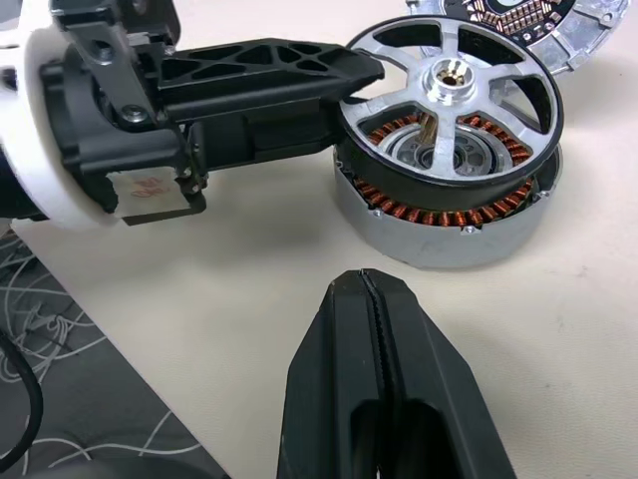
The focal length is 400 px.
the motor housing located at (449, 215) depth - 145 millimetres.
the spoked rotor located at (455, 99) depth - 140 millimetres.
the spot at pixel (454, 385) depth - 62 millimetres.
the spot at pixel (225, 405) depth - 139 millimetres.
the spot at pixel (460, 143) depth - 154 millimetres.
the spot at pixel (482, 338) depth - 142 millimetres.
